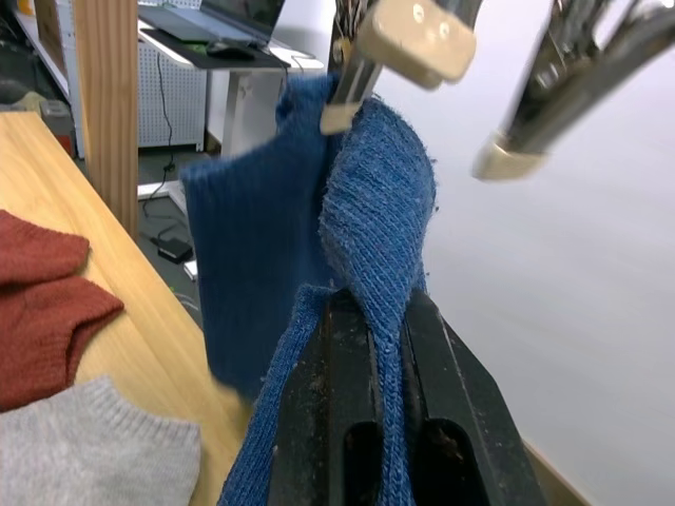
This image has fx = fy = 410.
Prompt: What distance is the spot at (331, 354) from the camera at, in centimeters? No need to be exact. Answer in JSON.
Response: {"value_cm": 7}

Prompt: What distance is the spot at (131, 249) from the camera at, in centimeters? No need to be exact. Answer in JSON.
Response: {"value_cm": 35}

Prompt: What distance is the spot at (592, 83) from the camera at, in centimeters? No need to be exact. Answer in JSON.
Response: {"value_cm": 11}

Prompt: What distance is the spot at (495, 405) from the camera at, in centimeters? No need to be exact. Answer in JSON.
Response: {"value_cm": 6}

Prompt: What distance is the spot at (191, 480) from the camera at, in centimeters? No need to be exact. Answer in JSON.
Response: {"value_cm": 21}

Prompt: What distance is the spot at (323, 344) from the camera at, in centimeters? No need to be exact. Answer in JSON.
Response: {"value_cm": 7}

